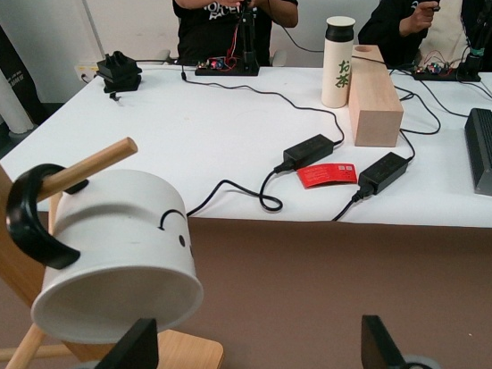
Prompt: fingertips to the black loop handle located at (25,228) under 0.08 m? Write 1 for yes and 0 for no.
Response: 0

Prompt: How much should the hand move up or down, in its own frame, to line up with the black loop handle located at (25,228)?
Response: up 0.044 m

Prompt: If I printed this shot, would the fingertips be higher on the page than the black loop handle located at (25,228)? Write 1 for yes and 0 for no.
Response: 0

